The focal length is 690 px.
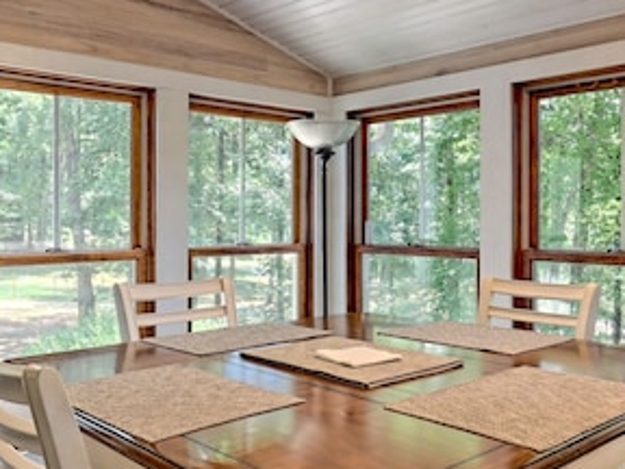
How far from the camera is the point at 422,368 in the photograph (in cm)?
174

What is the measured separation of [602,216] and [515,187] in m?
0.41

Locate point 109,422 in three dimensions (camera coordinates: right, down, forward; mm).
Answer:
(-389, 363, 1371)

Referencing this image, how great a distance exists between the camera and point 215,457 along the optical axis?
1.19 metres

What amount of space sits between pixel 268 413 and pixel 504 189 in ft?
6.44

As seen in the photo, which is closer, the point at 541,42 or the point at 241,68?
the point at 541,42

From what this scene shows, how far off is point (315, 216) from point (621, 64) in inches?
72.9

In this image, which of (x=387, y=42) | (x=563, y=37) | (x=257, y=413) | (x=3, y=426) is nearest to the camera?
(x=3, y=426)

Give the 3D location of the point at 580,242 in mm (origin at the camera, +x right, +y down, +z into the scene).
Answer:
(1147, 31, 2857)

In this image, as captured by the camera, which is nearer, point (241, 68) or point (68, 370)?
point (68, 370)

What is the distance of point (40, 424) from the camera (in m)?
1.06

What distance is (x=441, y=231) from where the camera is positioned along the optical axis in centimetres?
347

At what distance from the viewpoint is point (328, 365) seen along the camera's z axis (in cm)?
177

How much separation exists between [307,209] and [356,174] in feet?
1.15

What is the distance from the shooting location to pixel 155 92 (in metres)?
3.21

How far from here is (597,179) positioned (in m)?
2.79

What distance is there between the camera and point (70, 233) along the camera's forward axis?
10.1 feet

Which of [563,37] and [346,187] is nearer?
[563,37]

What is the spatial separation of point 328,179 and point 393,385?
2.39 meters

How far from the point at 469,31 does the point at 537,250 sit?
40.6 inches

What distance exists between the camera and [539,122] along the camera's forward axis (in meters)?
3.03

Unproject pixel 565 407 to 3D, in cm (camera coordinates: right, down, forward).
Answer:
(52, 36, 139)

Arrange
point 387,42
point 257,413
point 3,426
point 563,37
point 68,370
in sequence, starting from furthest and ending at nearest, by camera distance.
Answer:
point 387,42
point 563,37
point 68,370
point 257,413
point 3,426
